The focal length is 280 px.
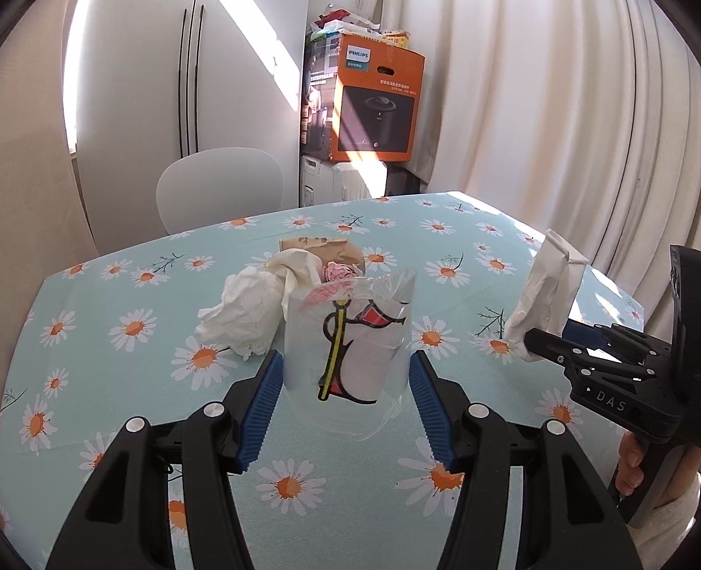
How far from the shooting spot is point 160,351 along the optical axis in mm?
208

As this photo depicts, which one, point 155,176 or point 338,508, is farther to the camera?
point 155,176

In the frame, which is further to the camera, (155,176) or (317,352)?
(155,176)

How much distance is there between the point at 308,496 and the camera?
134mm

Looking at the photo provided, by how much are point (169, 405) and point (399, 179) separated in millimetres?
1353

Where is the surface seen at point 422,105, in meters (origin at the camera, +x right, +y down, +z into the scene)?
(0.342, -0.838, 1.092)

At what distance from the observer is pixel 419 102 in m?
1.084

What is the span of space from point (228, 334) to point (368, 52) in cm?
110.3

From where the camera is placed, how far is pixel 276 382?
0.104m

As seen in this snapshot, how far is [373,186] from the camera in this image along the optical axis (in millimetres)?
1139

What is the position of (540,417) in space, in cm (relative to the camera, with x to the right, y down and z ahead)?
(16.6, 11.5, 18.3)

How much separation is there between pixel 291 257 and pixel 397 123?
1085 mm

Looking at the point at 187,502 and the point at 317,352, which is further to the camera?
the point at 317,352

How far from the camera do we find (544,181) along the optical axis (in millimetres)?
730

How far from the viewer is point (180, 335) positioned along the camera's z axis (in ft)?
0.747

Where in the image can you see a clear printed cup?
[348,350]

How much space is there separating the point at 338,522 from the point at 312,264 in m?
0.193

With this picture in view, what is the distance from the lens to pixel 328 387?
9.9 cm
